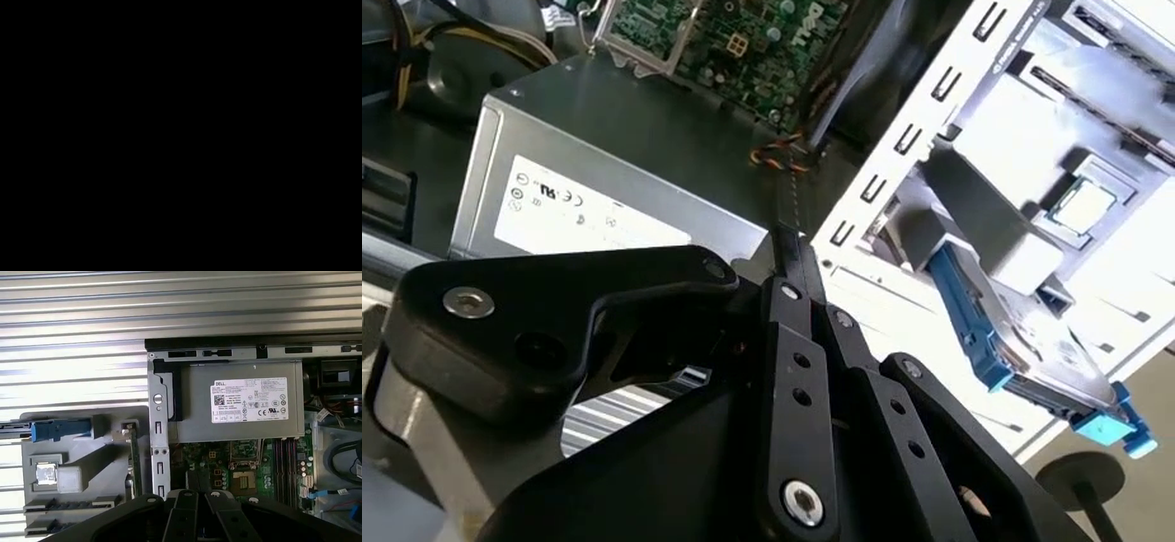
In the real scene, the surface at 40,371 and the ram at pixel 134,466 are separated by 23.8 centimetres, point to point.
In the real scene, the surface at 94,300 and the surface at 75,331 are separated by 6.1 centimetres, point to point.
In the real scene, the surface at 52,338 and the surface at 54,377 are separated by 6.5 centimetres, point to point.
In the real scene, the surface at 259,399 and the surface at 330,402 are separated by 20.0 centimetres, point to point.
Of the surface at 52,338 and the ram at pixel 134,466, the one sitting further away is the surface at 52,338.
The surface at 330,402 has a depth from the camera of 34.7 centimetres.
